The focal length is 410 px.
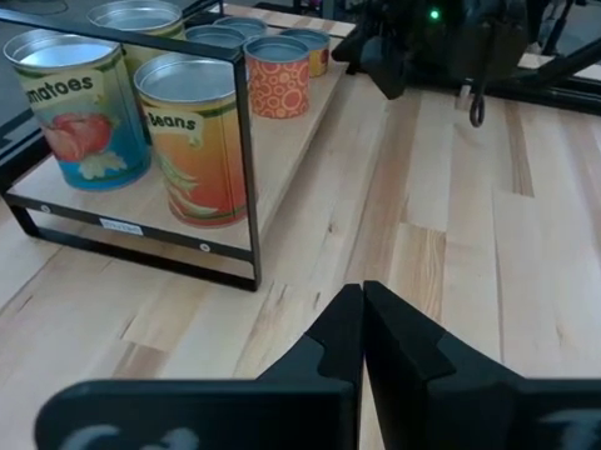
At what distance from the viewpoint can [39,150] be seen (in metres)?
0.421

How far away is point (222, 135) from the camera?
247 mm

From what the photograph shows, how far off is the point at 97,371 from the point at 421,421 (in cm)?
26.6

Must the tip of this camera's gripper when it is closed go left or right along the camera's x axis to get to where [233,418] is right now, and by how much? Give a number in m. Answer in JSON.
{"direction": "left", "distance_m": 0.022}

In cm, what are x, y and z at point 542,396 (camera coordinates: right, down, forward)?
(2.1, 1.5, 3.4)

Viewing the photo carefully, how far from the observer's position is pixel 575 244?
364mm

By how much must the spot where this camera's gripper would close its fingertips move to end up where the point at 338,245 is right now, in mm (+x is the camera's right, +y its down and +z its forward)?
(18, -2, 246)

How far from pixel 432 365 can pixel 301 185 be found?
35.7 cm

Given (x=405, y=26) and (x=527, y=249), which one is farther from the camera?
(x=405, y=26)

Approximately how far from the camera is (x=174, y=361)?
27.5cm

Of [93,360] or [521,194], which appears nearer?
[93,360]

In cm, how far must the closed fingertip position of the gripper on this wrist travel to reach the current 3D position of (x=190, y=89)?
18.3

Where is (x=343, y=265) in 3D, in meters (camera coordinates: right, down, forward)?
(0.037, 0.034, 0.338)

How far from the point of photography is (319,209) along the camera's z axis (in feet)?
1.272

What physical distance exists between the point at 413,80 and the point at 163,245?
435 millimetres

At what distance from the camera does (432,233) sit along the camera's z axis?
370 millimetres

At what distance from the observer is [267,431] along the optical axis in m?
0.036

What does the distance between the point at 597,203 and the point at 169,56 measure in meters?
0.431

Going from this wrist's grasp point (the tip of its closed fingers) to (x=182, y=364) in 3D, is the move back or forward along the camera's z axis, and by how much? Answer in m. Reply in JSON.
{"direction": "forward", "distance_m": 0.165}

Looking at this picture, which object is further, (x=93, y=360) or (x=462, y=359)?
(x=93, y=360)

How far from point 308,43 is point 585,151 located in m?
0.360

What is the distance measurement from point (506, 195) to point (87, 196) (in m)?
0.390

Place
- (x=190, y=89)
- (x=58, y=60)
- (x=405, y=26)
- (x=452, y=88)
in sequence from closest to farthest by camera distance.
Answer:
1. (x=190, y=89)
2. (x=58, y=60)
3. (x=405, y=26)
4. (x=452, y=88)

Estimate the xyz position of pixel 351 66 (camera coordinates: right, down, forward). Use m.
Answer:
(0.075, -0.233, 0.596)

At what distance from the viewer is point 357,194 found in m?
0.405

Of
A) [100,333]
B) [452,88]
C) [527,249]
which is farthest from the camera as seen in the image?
[452,88]

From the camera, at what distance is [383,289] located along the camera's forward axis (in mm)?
97
